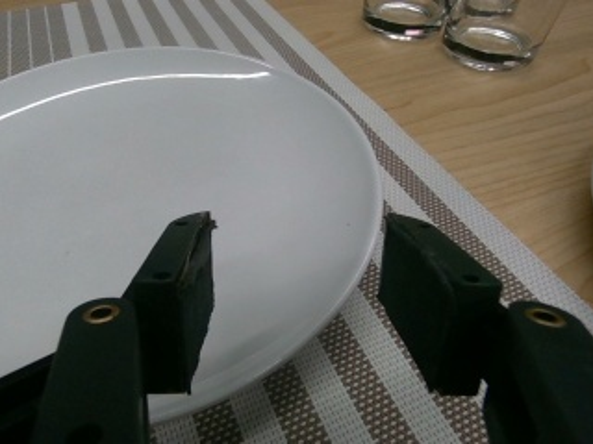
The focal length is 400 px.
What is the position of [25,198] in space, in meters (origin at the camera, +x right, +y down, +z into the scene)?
(-0.114, -0.010, 0.159)

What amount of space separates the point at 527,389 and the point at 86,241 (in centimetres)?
14.4

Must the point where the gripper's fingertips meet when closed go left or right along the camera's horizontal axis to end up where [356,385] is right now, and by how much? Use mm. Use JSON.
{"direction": "right", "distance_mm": 19}

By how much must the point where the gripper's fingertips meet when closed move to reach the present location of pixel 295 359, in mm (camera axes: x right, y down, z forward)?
(0, 36, 16)

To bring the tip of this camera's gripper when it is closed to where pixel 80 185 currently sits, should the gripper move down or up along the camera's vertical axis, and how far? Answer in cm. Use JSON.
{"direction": "up", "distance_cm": 2.3}

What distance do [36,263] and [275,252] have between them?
8.8cm

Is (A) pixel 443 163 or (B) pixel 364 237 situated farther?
(A) pixel 443 163

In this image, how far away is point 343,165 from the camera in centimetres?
17.3

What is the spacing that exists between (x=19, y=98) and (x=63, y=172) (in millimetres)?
57

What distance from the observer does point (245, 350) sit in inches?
4.54

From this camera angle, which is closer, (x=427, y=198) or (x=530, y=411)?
(x=530, y=411)

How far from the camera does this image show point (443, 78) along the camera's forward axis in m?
0.251

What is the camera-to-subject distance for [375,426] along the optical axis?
0.119 metres

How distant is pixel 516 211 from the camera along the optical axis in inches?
7.09

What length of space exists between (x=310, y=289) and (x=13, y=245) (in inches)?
4.45

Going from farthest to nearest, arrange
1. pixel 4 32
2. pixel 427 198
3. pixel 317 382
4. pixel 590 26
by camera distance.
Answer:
pixel 590 26, pixel 4 32, pixel 427 198, pixel 317 382

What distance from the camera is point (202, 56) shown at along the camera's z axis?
21.9cm

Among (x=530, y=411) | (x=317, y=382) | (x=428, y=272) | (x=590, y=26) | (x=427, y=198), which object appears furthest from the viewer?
(x=590, y=26)

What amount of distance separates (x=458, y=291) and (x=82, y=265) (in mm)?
126

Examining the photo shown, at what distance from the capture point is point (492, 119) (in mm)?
225

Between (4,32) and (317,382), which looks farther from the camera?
(4,32)

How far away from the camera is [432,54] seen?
27.0 centimetres

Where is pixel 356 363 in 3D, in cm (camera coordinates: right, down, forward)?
(1.9, 4.5, 13.0)

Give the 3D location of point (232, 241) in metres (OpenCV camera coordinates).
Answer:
(-0.025, 0.007, 0.153)

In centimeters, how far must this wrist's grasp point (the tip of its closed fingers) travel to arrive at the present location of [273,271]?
3.3

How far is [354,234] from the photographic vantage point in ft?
0.478

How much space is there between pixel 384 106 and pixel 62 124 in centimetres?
17.0
